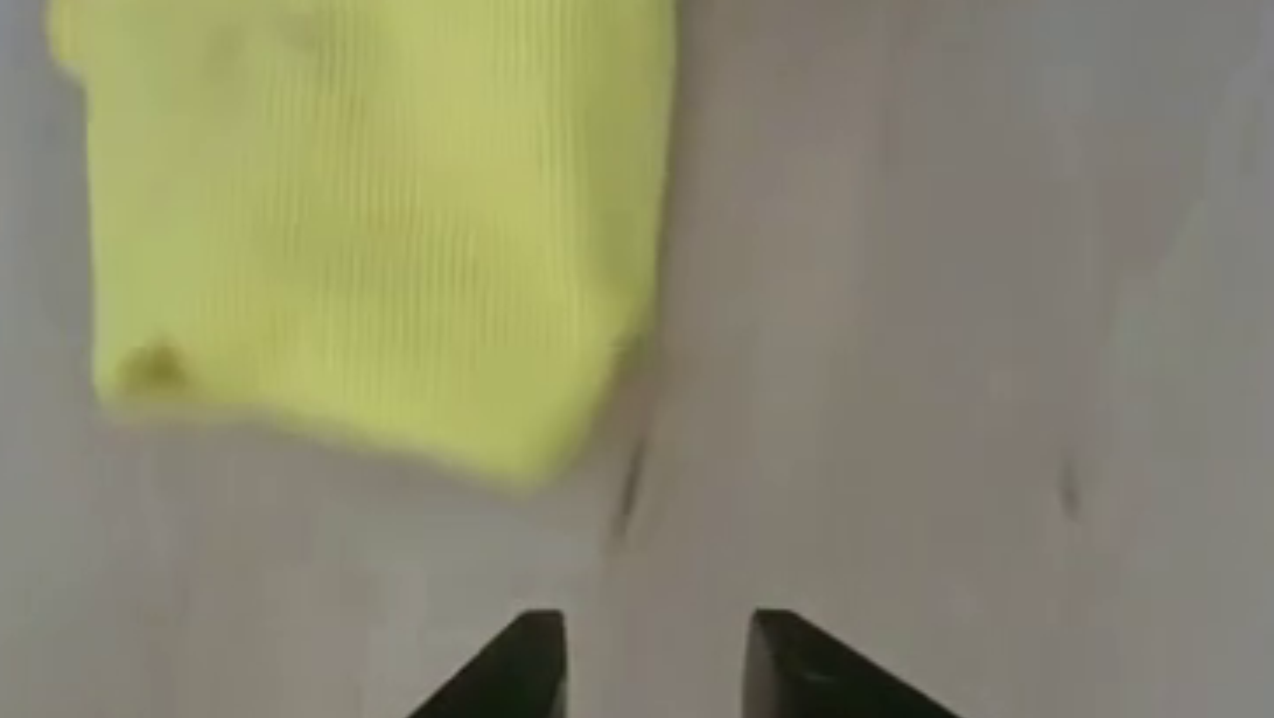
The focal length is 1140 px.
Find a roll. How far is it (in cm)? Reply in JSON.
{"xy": [372, 141], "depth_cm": 20.4}
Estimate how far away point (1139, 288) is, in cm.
22.5
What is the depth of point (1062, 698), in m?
0.228
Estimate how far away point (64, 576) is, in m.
0.258
